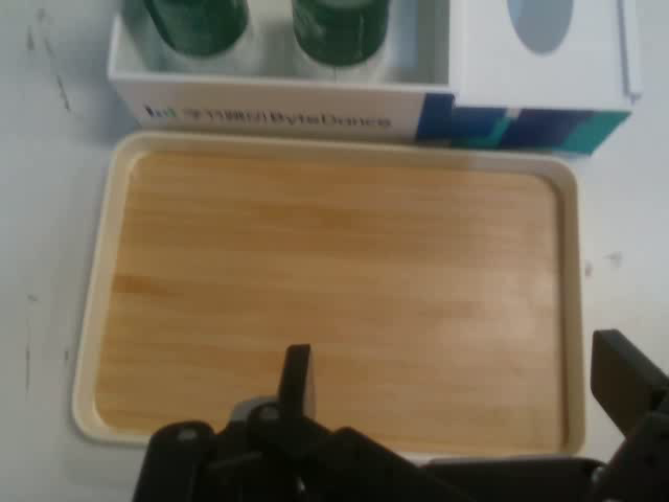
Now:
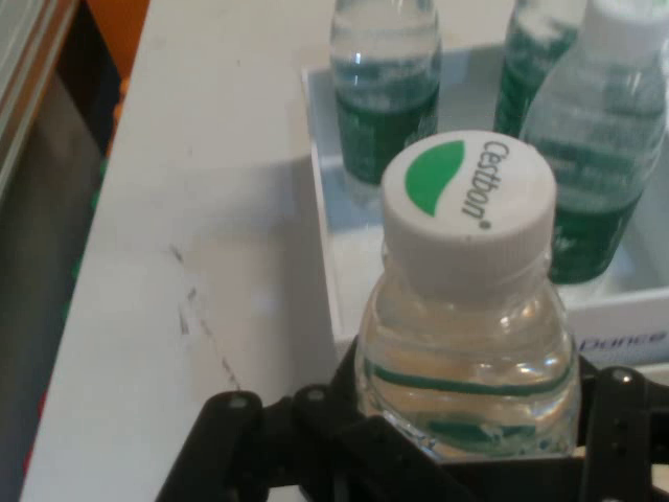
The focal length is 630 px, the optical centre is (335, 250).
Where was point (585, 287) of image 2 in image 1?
[348, 71]
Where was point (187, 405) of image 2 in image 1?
[21, 109]
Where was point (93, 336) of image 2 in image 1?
out of view
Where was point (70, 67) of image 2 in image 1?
out of view
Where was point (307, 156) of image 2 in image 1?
out of view
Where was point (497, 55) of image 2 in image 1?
out of view
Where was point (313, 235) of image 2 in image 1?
out of view
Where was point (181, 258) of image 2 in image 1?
out of view
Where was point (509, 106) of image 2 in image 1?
out of view
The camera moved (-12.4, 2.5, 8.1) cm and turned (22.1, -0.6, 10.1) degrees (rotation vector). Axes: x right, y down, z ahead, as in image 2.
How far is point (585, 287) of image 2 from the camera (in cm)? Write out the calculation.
In image 1: (348, 71)
Lens distortion: small
Corrected for the turn = (348, 71) rotated by (-22.1, 0.6, -10.1) degrees = (345, 318)
Disparity in x = 345 − 585 = -240 px
Pixels from centre = 345 − 335 = 10 px
Depth = (focal length × move right − pixels from centre × move ahead) ÷ disparity = (630 × (-12.4) − 10 × 8.1) ÷ (-240) = (-7812 − 81) ÷ (-240) = -7893 ÷ (-240) = 32.9 cm
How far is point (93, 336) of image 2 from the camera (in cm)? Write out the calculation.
In image 1: out of view, so can't triangulate
Depth by eye ≈ 37.7 cm
